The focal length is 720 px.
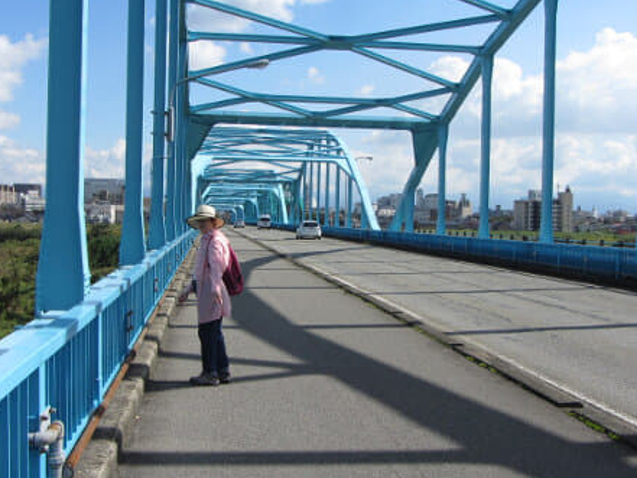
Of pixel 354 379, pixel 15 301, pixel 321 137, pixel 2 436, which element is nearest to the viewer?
pixel 2 436

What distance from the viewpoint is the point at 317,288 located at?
15.7 metres

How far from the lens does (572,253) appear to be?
19973mm

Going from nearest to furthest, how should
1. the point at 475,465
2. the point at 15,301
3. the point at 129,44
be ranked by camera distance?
the point at 475,465 → the point at 129,44 → the point at 15,301

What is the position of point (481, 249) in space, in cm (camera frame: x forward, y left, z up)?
(2757, -621, -38)

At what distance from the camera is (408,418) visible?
214 inches

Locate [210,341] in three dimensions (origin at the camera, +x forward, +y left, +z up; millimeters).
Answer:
(6324, 952, -901)

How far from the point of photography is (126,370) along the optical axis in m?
6.20

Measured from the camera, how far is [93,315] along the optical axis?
453cm

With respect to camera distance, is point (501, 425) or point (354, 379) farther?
point (354, 379)

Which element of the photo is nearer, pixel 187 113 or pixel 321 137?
pixel 187 113

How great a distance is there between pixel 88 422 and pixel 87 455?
595mm

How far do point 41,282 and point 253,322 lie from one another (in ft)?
17.8

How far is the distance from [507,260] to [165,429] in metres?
21.0

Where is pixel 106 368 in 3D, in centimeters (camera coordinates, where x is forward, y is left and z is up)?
(526, 156, -95)

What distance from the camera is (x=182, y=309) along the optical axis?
476 inches

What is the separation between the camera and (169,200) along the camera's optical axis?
19.7m

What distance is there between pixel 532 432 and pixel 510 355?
309 centimetres

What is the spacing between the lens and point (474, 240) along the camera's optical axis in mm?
28468

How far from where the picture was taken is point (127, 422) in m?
4.84

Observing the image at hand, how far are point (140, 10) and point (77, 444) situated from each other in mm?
9090

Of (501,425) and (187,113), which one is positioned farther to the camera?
(187,113)

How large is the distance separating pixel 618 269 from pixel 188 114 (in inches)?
1260
